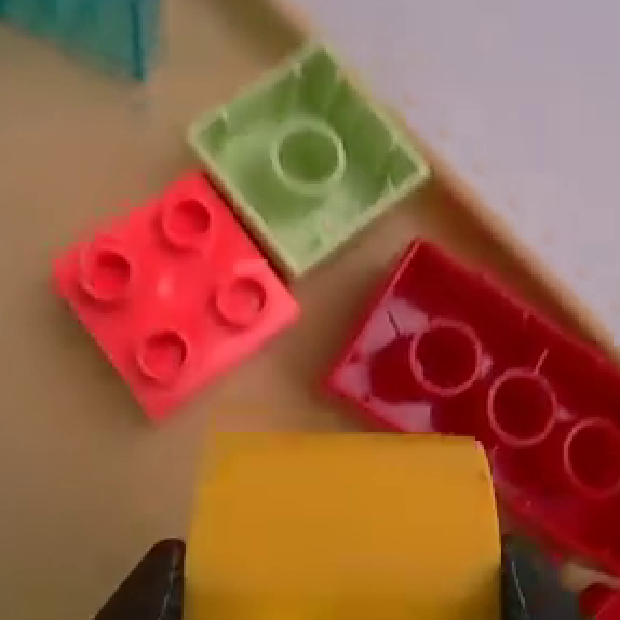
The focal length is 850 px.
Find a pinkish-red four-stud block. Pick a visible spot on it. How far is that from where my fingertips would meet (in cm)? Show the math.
Where the fingertips would meet: at (325, 590), depth ~ 9.5 cm
Pinkish-red four-stud block: at (176, 292), depth ~ 14.4 cm
Forward = object depth - fingertip depth = 14.4 - 9.5 = 4.9 cm
Right of the fingertips ~ -2.5 cm
Down from the fingertips ~ -3.3 cm
Distance = sqrt(forward**2 + right**2 + down**2) = sqrt(4.9**2 + (-2.5)**2 + (-3.3)**2) = 6.4 cm
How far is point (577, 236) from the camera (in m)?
0.186
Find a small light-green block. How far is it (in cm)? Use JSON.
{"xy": [310, 158], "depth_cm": 15.8}
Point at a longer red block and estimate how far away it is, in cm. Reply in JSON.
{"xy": [515, 396], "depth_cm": 15.4}
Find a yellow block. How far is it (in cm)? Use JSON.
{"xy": [342, 558], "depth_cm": 8.5}
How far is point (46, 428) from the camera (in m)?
0.157
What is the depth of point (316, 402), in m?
0.166
